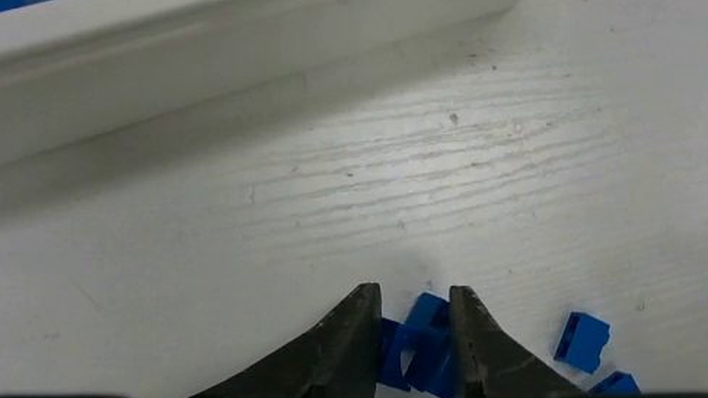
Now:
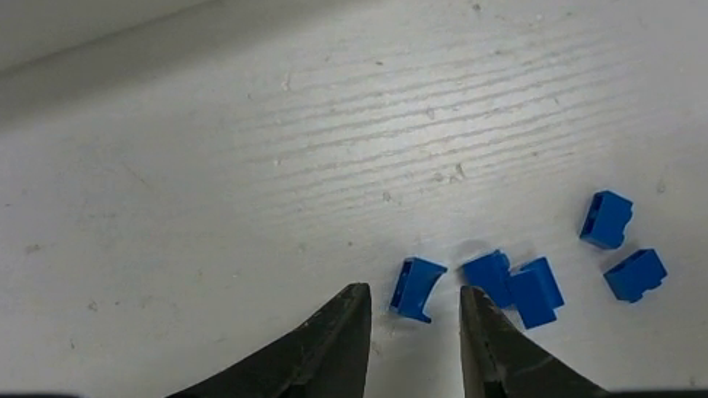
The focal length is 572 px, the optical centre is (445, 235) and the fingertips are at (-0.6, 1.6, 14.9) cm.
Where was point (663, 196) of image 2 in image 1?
[642, 313]
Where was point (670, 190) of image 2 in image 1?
[650, 306]
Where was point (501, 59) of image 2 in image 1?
[478, 170]
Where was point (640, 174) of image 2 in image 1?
[619, 290]
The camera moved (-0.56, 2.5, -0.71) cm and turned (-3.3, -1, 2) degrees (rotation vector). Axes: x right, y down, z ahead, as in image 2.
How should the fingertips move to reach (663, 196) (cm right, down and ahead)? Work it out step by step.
Match in image 1: (642, 313)
Lens distortion: small
With the camera's turn undone = (642, 313) rotated by (3.3, 1, -2) degrees = (654, 273)
Shift in y = 273 - 196 = 77 px
Pixels from centre = 273 - 235 = 38 px
Depth = (focal length * move down - pixels from centre * move ahead) / shift = (572 * 2.5 - 38 * (-0.71)) / 77 = (1430 - (-26.98)) / 77 = 1456.98 / 77 = 18.9 cm
Right of the camera = (x - centre x) * depth / focal length = (663 - 445) * 18.9 / 572 = 7.2 cm
Down from the camera = (y - centre y) * depth / focal length = (196 - 235) * 18.9 / 572 = -1.3 cm
From the fingertips = (right, down, depth) - fingertips = (7.2, -1.3, 18.9) - (-0.6, 1.6, 14.9) = (7.8, -2.9, 4.0) cm
Between the fingers? no
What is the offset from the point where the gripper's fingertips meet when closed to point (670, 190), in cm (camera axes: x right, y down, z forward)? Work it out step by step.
Match in image 1: (650, 306)
Lens distortion: small
With the camera's turn undone = (650, 306) rotated by (3.3, 1, -2) degrees = (662, 266)
Shift in y = 266 - 190 = 76 px
Pixels from centre = 266 - 235 = 31 px
Depth = (focal length * move down - pixels from centre * move ahead) / shift = (572 * 2.5 - 31 * (-0.71)) / 76 = (1430 - (-22.01)) / 76 = 1452.01 / 76 = 19.1 cm
Right of the camera = (x - centre x) * depth / focal length = (670 - 445) * 19.1 / 572 = 7.5 cm
Down from the camera = (y - centre y) * depth / focal length = (190 - 235) * 19.1 / 572 = -1.5 cm
From the fingertips = (right, down, depth) - fingertips = (7.5, -1.5, 19.1) - (-0.6, 1.6, 14.9) = (8.1, -3.1, 4.2) cm
Between the fingers? no
